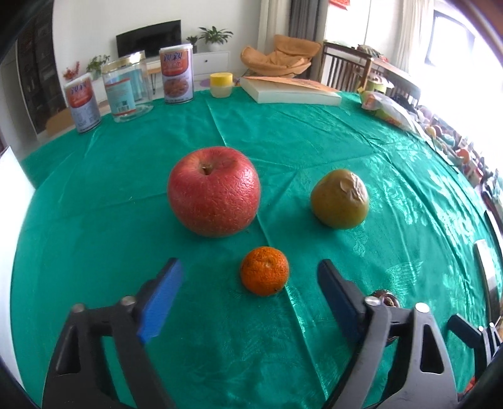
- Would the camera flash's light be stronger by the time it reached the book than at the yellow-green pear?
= no
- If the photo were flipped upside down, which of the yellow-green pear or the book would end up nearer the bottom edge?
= the book
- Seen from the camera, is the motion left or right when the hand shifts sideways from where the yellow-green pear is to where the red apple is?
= left
